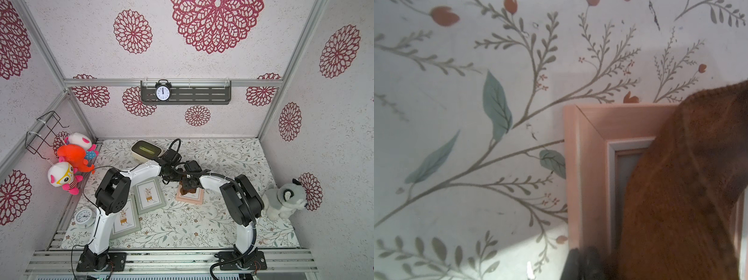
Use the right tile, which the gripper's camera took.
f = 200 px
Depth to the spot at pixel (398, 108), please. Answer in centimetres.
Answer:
9.0 cm
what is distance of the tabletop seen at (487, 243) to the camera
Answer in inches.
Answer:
4.0 in
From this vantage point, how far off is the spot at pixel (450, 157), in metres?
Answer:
0.095 m
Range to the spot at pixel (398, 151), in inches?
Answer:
3.6 in
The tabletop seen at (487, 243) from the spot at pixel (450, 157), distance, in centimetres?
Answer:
4.2 cm
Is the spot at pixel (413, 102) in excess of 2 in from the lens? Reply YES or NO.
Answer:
YES
